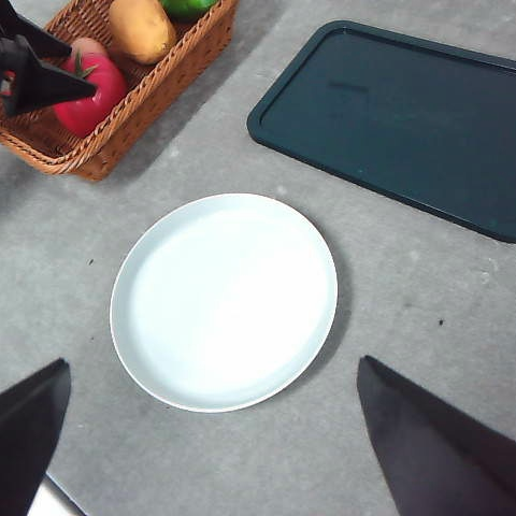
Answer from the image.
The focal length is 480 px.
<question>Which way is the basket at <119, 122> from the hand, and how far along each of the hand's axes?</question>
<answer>It needs 8.7 cm left, 2.6 cm up and 35.7 cm forward.</answer>
